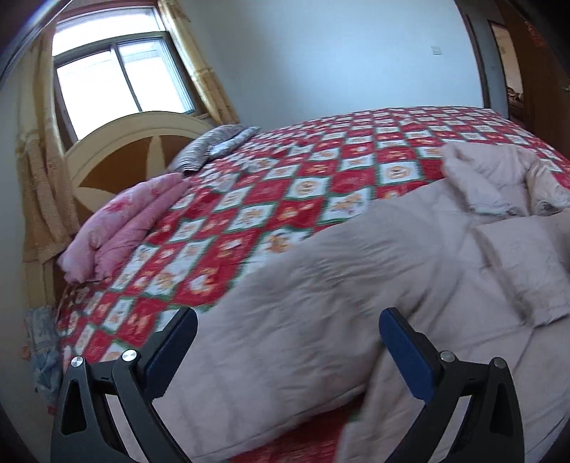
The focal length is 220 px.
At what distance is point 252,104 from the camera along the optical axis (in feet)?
6.374

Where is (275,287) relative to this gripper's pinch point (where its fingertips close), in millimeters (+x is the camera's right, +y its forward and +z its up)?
(-12, 85, -7)

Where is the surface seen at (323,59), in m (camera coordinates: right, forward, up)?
(0.333, 1.447, 1.706)

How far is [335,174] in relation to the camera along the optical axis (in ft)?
1.506

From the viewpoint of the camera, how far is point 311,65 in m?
1.523

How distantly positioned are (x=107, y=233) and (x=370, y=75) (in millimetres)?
2195

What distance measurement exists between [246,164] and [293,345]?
2.274 feet

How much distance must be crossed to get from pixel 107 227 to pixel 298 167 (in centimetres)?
58.2

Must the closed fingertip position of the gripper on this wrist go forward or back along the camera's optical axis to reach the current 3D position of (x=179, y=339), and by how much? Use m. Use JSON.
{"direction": "back", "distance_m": 0.046}

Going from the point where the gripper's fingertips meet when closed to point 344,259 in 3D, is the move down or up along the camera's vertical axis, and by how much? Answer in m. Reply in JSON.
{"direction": "up", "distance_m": 0.022}

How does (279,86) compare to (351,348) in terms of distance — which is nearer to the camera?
(351,348)

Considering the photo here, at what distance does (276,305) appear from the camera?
0.205 m

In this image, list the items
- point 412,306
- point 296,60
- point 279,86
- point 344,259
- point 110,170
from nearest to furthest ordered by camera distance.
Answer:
point 412,306 → point 344,259 → point 110,170 → point 296,60 → point 279,86

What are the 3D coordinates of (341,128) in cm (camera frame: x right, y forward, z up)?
(21.8, 78.0, 47.7)

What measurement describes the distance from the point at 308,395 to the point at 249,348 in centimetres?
7.1

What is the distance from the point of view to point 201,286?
0.304m

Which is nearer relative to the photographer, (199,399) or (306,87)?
(199,399)

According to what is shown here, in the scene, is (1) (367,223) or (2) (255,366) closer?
(2) (255,366)

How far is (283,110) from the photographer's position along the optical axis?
6.293 ft

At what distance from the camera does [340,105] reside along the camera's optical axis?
5.703 ft

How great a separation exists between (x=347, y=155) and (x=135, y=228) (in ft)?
2.112

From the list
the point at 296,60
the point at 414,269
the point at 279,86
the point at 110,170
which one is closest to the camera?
the point at 414,269

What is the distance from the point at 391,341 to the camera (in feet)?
0.300

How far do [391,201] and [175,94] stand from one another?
1999 mm

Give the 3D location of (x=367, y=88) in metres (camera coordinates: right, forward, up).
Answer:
(0.739, 1.533, 1.448)

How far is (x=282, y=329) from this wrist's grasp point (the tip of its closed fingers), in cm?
7.1

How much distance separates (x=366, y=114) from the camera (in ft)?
3.047
